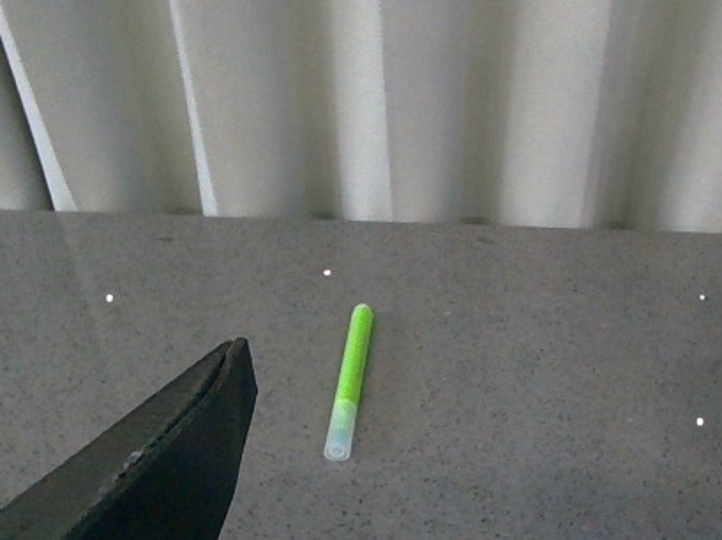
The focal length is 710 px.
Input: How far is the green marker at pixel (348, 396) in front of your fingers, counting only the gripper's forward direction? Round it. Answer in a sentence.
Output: For the fingertips to be even with the green marker at pixel (348, 396), the arm must advance 10 in.
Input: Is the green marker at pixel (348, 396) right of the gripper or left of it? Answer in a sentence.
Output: Measured against the claw, the green marker at pixel (348, 396) lies left.
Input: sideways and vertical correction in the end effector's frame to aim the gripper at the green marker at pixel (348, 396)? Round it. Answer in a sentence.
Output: To center the green marker at pixel (348, 396) on the tool axis, the gripper moves 3 in to the left and 10 in down.
